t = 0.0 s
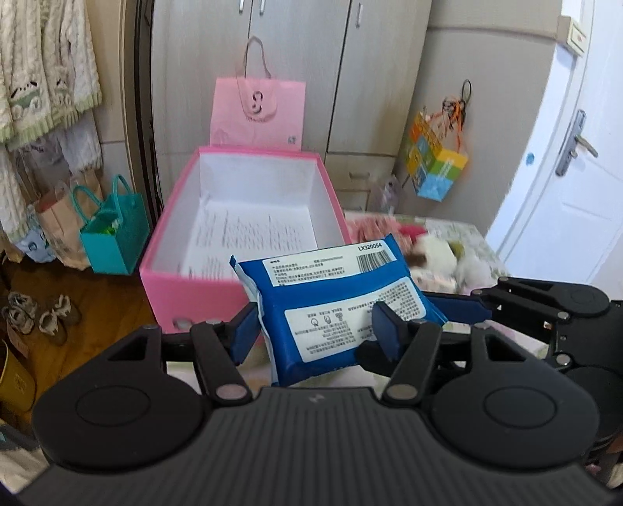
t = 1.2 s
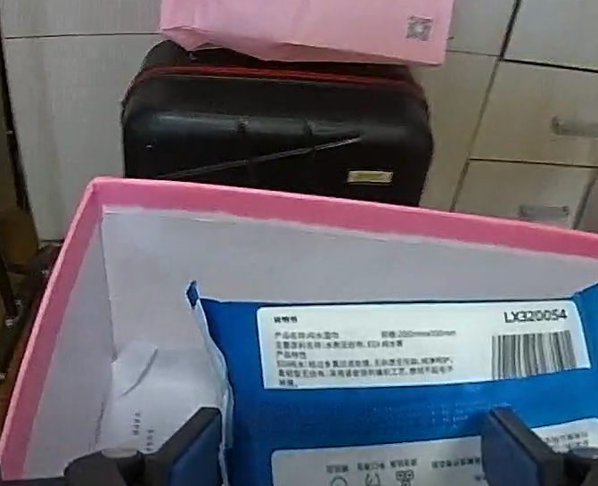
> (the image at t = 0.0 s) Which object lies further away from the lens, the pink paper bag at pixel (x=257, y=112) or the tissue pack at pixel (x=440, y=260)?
pink paper bag
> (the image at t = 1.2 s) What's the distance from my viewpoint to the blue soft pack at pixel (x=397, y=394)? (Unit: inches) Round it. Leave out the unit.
6
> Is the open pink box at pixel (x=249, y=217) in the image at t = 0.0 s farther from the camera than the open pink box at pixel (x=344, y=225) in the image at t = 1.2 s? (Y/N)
Y
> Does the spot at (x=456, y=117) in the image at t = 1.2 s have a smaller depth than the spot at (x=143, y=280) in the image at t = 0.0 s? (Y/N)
N
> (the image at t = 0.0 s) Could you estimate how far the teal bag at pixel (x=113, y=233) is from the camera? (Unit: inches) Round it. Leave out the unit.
33
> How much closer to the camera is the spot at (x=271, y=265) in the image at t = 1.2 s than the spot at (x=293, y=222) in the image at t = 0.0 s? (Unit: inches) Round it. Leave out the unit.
10
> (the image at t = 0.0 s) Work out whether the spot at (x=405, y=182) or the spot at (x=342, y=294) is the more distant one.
spot at (x=405, y=182)
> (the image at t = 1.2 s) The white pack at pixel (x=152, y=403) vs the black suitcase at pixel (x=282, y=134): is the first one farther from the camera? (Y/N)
N
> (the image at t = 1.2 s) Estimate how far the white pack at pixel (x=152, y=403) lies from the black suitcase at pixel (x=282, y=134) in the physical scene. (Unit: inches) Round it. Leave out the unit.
19
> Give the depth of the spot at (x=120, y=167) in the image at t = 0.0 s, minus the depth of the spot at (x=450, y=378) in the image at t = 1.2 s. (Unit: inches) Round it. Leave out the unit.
36
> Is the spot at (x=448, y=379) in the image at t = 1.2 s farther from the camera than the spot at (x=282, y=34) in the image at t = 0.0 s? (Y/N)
N
